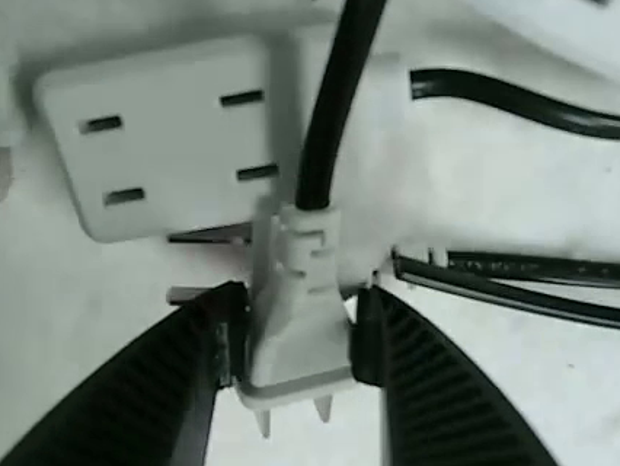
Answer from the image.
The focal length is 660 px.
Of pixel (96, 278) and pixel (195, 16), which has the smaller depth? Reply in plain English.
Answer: Closer: pixel (195, 16)
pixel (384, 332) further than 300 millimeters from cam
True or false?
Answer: False.
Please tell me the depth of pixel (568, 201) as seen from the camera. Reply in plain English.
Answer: About 129 millimeters.
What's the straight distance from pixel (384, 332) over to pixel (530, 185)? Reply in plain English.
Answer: About 41 millimeters.
